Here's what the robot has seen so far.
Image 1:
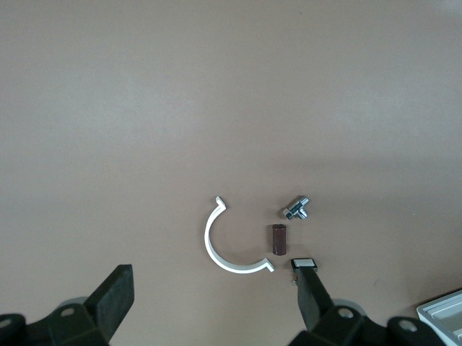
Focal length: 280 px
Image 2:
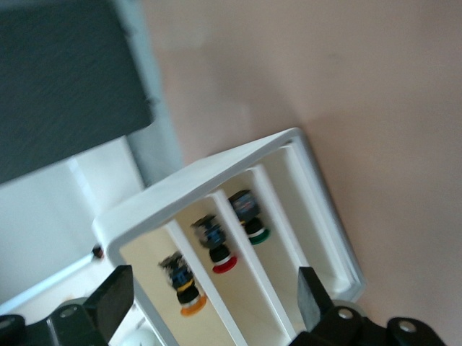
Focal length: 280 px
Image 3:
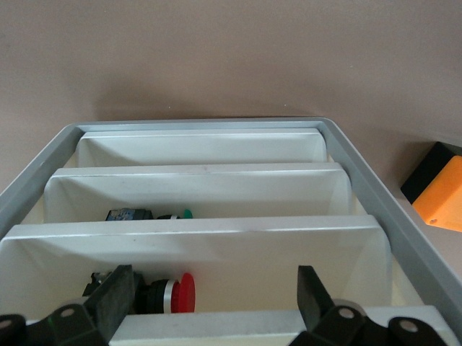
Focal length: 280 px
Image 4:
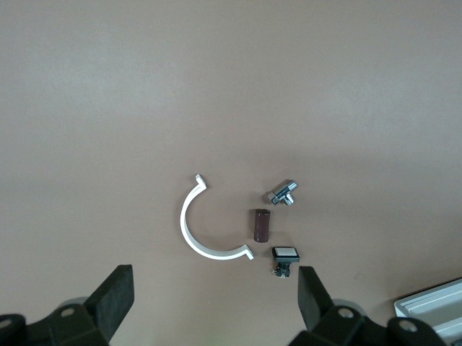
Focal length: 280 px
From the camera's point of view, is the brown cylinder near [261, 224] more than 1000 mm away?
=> Nope
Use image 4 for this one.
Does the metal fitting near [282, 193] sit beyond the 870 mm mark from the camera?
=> Nope
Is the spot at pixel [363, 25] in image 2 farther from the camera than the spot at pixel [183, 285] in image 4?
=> Nope
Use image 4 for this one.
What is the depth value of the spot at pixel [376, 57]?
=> 516 mm
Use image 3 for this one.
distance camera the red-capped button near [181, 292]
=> 205 mm
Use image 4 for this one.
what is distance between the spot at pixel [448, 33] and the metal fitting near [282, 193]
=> 427 mm
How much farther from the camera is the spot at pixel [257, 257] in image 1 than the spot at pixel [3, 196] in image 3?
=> 418 mm
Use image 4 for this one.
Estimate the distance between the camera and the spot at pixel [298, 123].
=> 531 mm
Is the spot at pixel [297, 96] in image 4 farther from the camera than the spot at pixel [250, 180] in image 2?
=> Yep
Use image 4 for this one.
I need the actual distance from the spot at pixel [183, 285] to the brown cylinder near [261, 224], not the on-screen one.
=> 210 mm
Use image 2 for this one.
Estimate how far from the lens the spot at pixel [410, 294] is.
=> 383 mm
